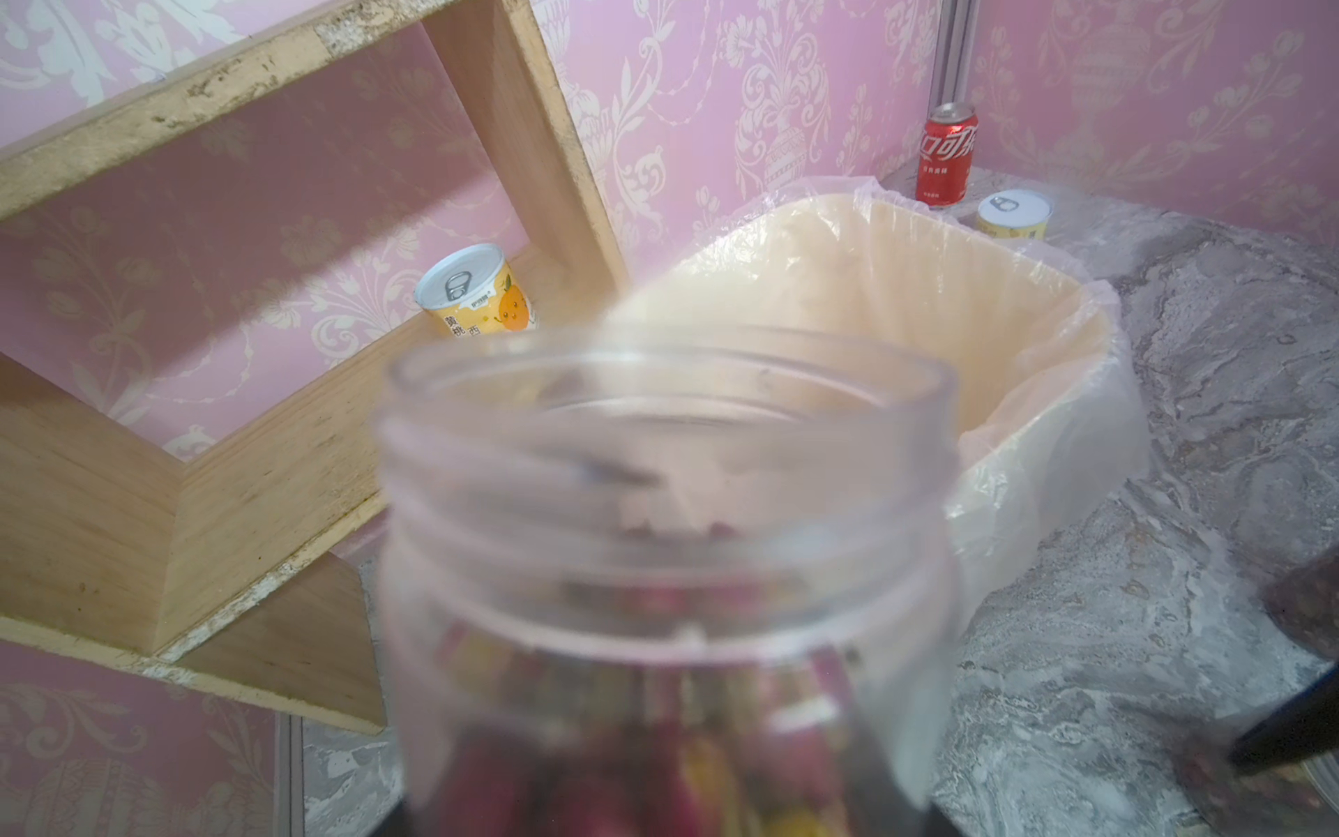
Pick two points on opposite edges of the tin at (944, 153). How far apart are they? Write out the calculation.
Physical span: about 6.7 cm
Endpoints: (920, 149), (971, 158)
Span in pixels = sqrt((971 - 920)^2 + (158 - 149)^2) = 52 px
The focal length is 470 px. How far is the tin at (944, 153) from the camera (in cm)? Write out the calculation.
Depth = focal length * physical span / span in pixels = 470 * 6.7 / 52 = 60.6 cm
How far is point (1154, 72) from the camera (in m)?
0.57
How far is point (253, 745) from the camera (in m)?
0.49
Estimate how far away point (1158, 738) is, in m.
0.30
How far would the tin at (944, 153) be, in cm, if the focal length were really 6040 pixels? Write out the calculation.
Depth = focal length * physical span / span in pixels = 6040 * 6.7 / 52 = 778.2 cm
